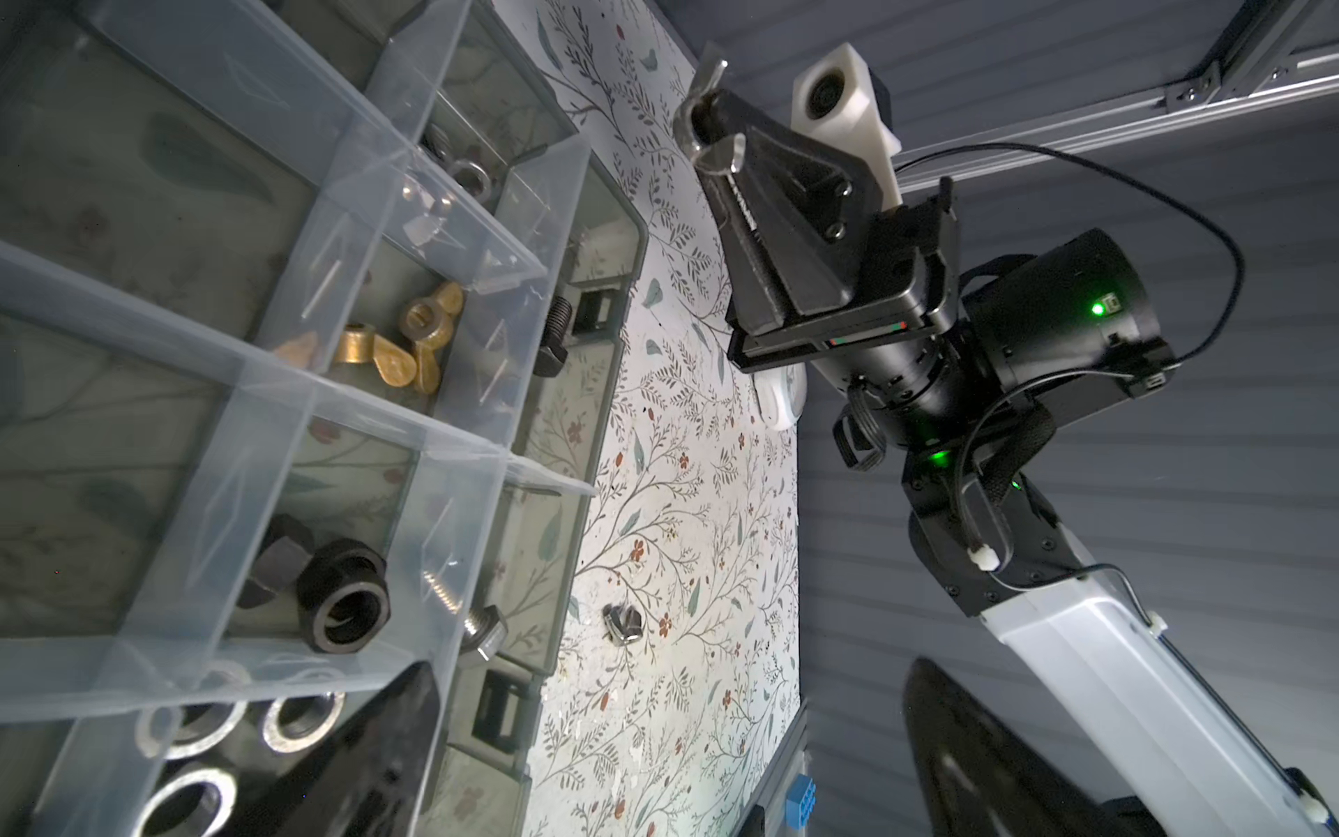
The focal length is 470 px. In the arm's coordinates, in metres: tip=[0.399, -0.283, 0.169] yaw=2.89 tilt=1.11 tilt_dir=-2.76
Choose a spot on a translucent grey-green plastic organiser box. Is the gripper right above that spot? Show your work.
Translucent grey-green plastic organiser box: at (114, 678)
Spot straight below the gripper: (339, 600)
Error right in the picture ~ -0.053 m
Error up in the picture ~ -0.001 m
Picture right, in the arm's axes = (cos(yaw), sin(yaw)) = (cos(2.89), sin(2.89)) = (-0.969, 0.249)
Picture up, in the arm's axes = (-sin(yaw), cos(yaw)) = (-0.249, -0.969)
Move = error right * picture right + error up * picture up = -0.053 * (-0.969, 0.249) + (-0.001) * (-0.249, -0.969) = (0.052, -0.012) m
New position = tip + move = (0.399, -0.283) + (0.052, -0.012) = (0.451, -0.295) m
Distance to move = sqrt(0.052**2 + (-0.012)**2) = 0.053 m
Lined up (within 0.02 m)? 0.053 >= 0.02, so no
